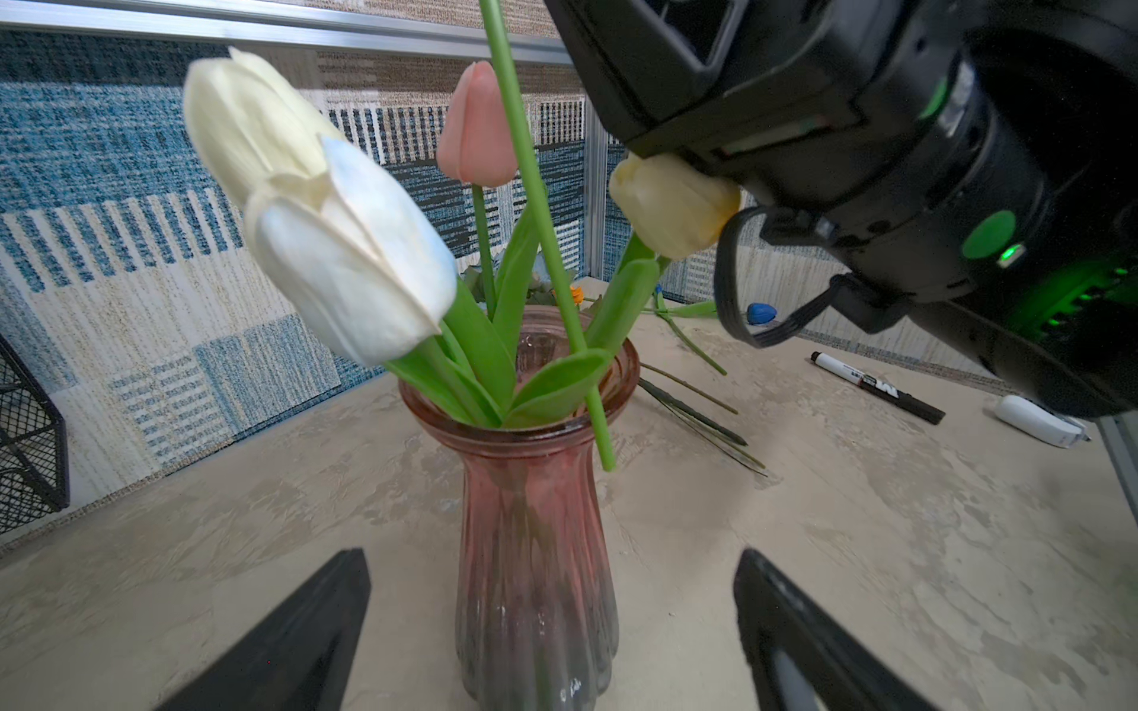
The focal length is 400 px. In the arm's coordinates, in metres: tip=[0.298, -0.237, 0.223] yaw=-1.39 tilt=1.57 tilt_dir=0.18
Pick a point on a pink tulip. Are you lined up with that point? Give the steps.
Pink tulip: pixel (476, 149)
Spot straight below the gripper: below the image
Offset right in the image ≈ -0.026 m
Offset up in the image ≈ 0.115 m
Image right, in the arm's axes = (cos(yaw), sin(yaw)) = (cos(-1.39), sin(-1.39)) = (0.180, -0.984)
Image up, in the arm's axes = (-sin(yaw), cos(yaw)) = (0.984, 0.180)
Move = offset right × image right + offset up × image up = -0.026 × (0.180, -0.984) + 0.115 × (0.984, 0.180) = (0.108, 0.046) m
New position = tip + move = (0.298, -0.237) + (0.108, 0.046) = (0.406, -0.191) m
Length of the move = √(0.108² + 0.046²) = 0.117 m
Lined up (within 0.02 m)? 0.117 ≥ 0.02, so no
